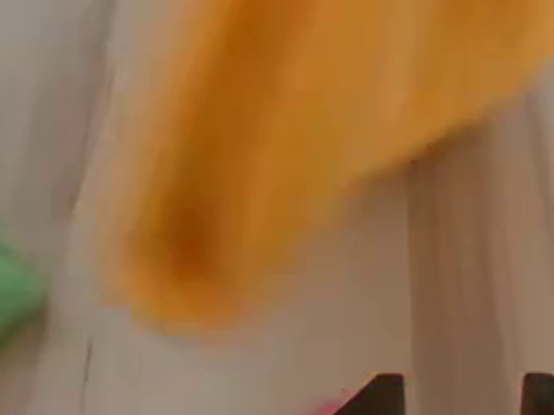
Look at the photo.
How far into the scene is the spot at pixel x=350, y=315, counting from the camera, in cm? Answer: 22.0 cm
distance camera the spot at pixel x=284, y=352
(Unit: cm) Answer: 21.5 cm
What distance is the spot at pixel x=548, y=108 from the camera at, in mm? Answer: 264 mm
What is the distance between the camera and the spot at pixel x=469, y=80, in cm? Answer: 10.0 cm
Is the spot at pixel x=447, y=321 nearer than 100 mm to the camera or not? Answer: no
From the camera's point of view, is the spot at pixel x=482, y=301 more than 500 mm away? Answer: no
